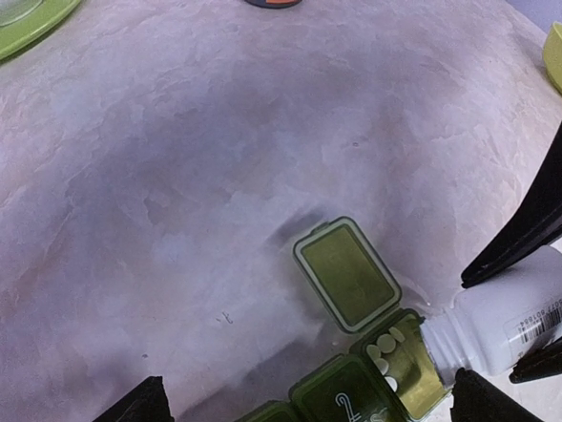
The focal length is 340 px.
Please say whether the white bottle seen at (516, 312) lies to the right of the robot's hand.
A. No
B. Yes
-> B. Yes
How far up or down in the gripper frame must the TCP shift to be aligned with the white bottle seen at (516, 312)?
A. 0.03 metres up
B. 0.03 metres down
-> A. 0.03 metres up
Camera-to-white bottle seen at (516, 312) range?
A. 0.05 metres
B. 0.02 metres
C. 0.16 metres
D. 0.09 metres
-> D. 0.09 metres
